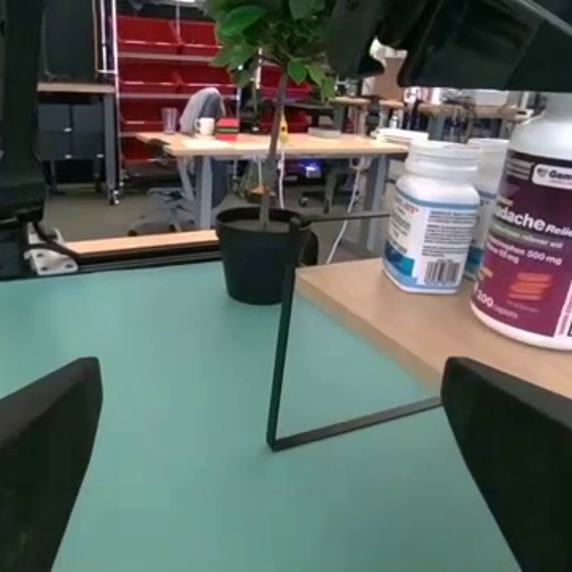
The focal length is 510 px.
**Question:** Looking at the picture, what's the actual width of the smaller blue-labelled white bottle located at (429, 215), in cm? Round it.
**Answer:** 4 centimetres

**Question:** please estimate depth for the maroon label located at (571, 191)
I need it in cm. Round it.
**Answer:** 22 centimetres

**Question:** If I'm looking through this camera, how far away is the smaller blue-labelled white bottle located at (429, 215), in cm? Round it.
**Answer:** 28 centimetres

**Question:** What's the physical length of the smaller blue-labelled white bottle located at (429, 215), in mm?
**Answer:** 84 millimetres

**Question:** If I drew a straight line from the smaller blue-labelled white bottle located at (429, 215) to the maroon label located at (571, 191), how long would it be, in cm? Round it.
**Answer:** 7 centimetres

